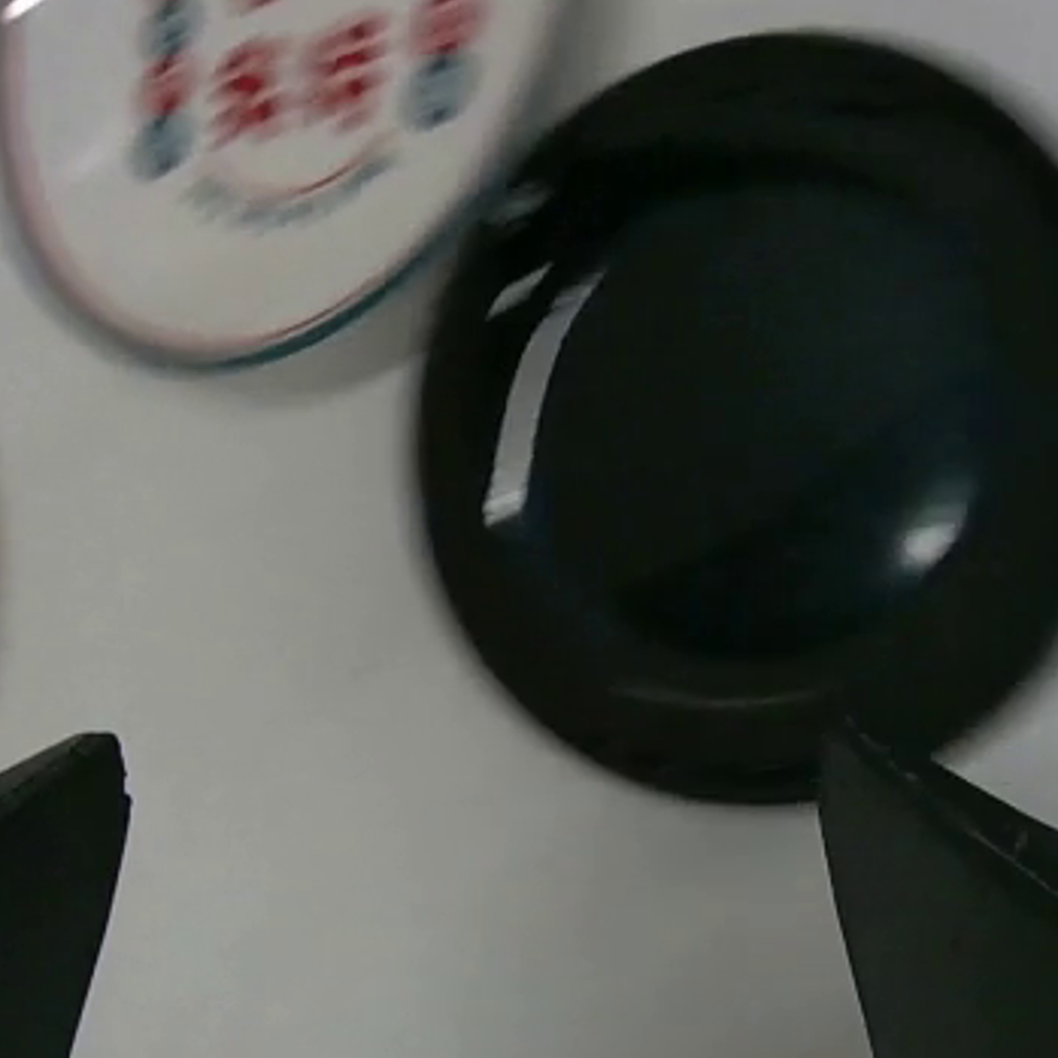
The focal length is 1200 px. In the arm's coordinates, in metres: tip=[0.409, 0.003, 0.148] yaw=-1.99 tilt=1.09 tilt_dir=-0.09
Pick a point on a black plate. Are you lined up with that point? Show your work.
Black plate: at (780, 392)
Spot straight below the gripper: (760, 747)
Gap right in the image ≈ 0.006 m
Gap up in the image ≈ 0.070 m
Image right, in the arm's axes = (cos(yaw), sin(yaw)) = (cos(-1.99), sin(-1.99)) = (-0.407, -0.913)
Image up, in the arm's axes = (-sin(yaw), cos(yaw)) = (0.913, -0.407)
Move = gap right * image right + gap up * image up = 0.006 * (-0.407, -0.913) + 0.070 * (0.913, -0.407) = (0.061, -0.034) m
New position = tip + move = (0.409, 0.003) + (0.061, -0.034) = (0.470, -0.031) m
Length of the move = sqrt(0.061^2 + (-0.034)^2) = 0.070 m
Lined up (within 0.02 m)? 0.070 >= 0.02, so no
